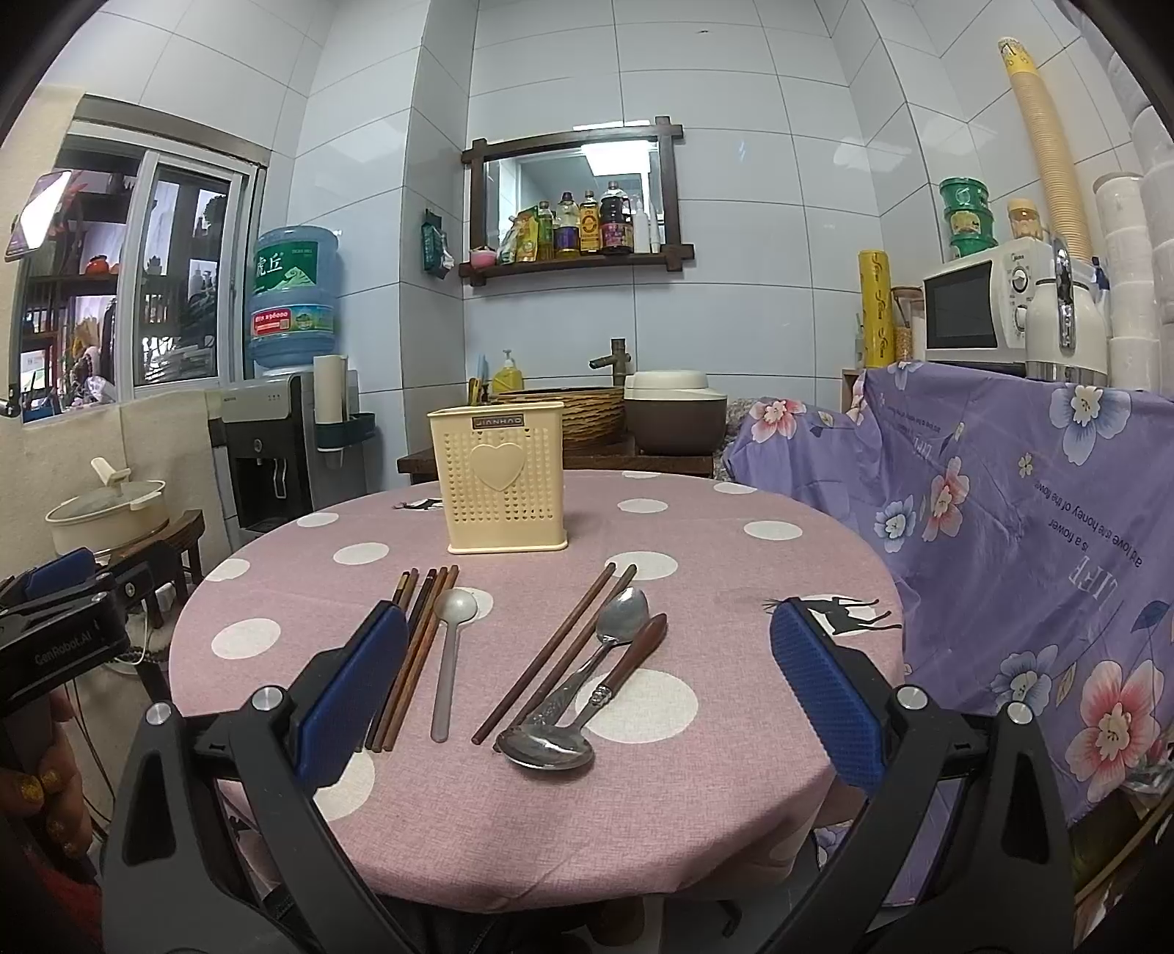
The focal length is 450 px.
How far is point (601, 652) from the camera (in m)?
0.29
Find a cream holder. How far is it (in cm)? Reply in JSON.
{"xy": [507, 478], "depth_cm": 46.4}
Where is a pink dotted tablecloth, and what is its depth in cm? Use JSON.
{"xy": [734, 792], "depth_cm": 16.5}
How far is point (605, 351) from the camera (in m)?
1.42
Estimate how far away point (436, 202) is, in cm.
120.8
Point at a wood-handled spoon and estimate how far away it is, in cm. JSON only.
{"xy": [554, 748], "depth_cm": 18.4}
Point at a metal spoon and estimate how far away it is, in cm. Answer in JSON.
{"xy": [587, 672], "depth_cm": 27.3}
